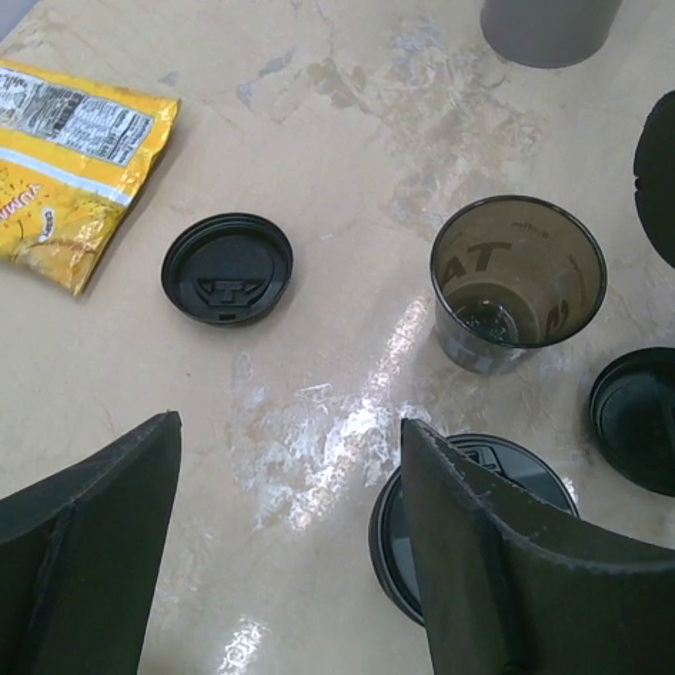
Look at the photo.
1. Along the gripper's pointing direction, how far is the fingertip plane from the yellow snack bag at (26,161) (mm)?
305 millimetres.
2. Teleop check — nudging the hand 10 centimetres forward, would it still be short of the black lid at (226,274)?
Yes.
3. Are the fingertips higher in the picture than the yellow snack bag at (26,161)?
No.
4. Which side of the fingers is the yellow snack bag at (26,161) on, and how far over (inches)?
Left 8.5 inches.
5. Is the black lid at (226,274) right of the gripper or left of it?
Left.
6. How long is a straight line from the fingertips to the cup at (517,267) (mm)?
247 millimetres.
